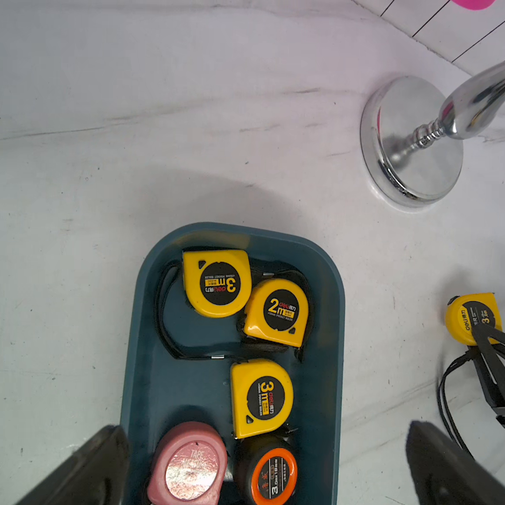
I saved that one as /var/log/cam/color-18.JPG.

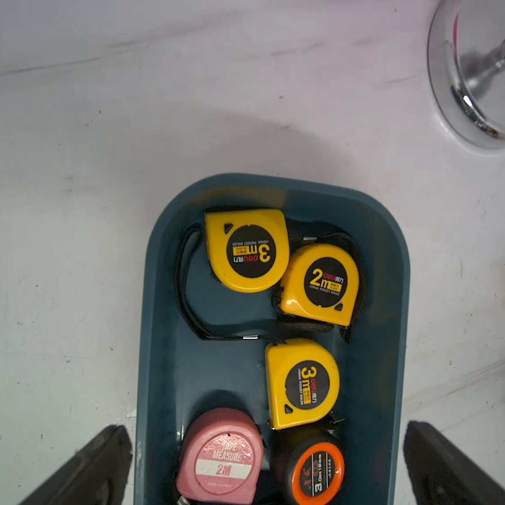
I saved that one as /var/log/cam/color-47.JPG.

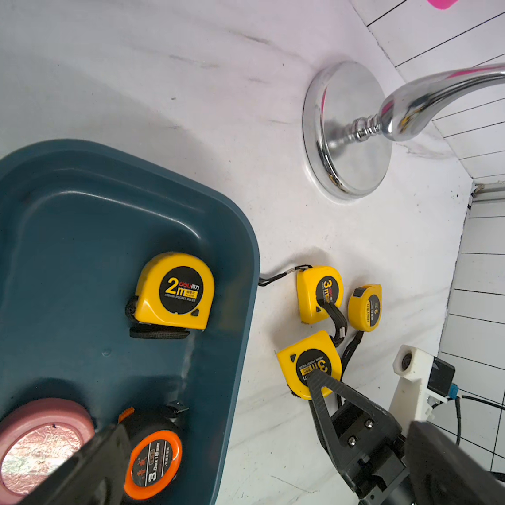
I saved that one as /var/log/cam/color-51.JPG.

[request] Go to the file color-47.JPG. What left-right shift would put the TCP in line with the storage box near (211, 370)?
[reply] It's 3cm to the left.
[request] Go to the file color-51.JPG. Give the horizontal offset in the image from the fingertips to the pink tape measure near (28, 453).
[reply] Close to 14cm to the left.
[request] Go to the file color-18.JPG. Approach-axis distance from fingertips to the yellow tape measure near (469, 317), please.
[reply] That'd be 23cm.
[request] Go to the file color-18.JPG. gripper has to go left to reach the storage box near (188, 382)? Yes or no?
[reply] yes
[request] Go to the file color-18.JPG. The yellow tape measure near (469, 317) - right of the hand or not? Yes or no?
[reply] yes
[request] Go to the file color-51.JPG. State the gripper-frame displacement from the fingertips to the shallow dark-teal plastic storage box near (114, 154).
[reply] Head 8cm to the left, 7cm up and 11cm forward.
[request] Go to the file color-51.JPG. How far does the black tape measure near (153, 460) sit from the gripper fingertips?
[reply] Estimated at 16cm.
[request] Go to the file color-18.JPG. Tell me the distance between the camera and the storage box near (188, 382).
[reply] Roughly 26cm.
